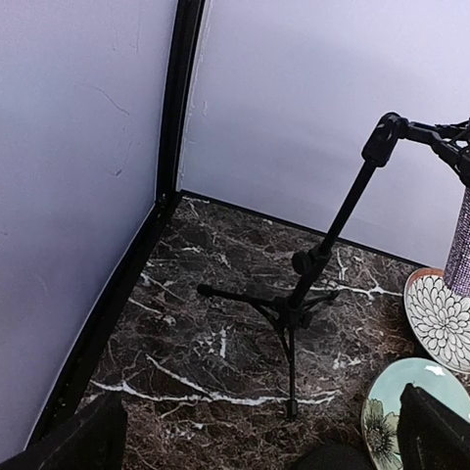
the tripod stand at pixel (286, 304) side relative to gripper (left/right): right
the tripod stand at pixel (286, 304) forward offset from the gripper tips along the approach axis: 249 millimeters
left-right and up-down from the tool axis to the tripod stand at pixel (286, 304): right: 32 millimeters; down: 135 millimeters
